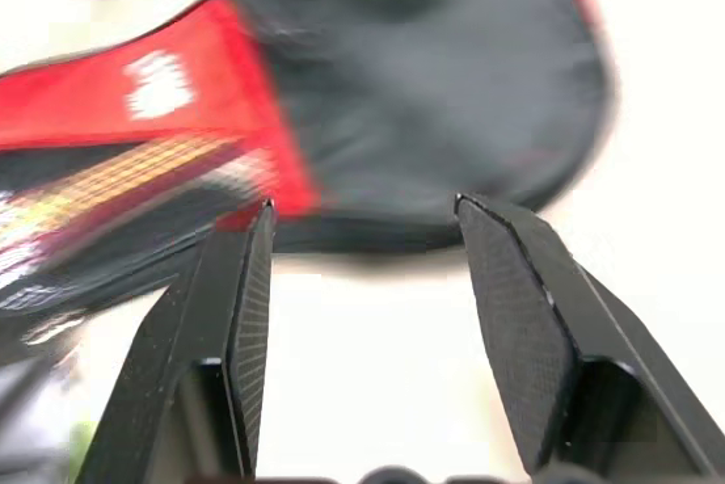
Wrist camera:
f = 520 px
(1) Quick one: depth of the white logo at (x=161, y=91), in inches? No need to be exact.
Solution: ~9 in
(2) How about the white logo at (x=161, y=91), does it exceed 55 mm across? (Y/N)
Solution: N
